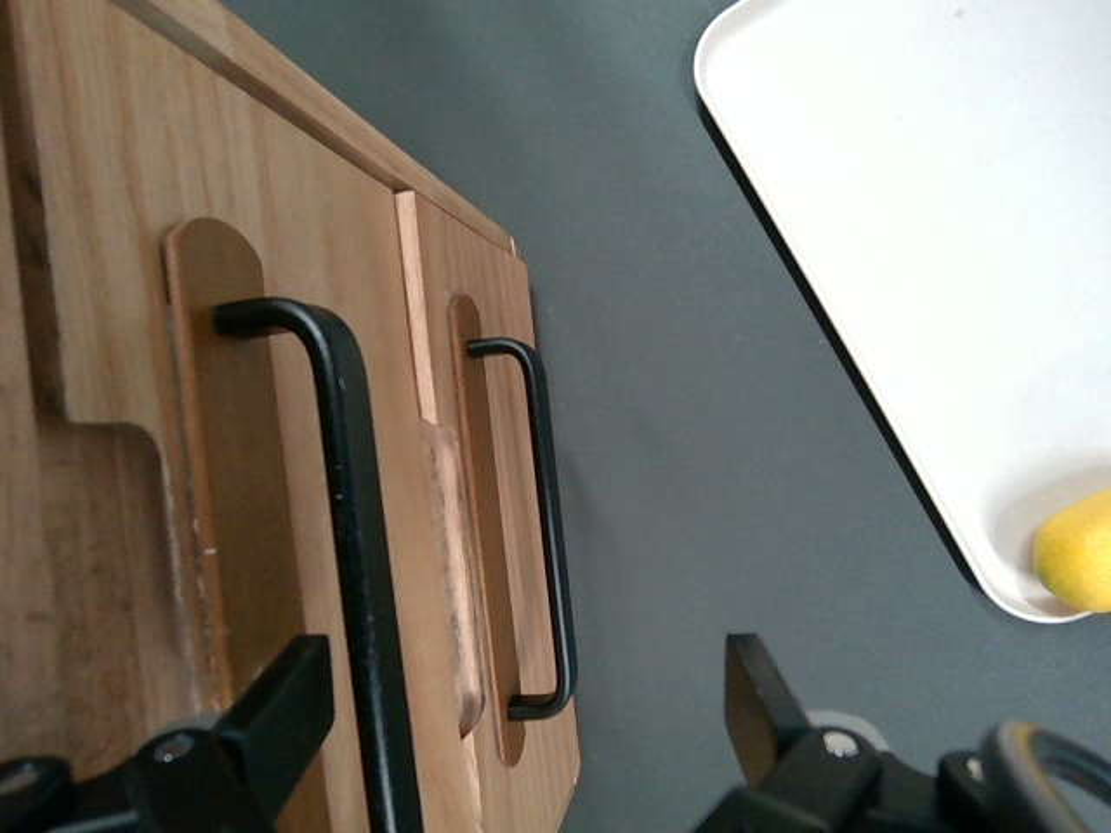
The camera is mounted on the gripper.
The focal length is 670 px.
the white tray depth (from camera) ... 36.4 cm
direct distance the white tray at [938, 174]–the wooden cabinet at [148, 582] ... 40.6 cm
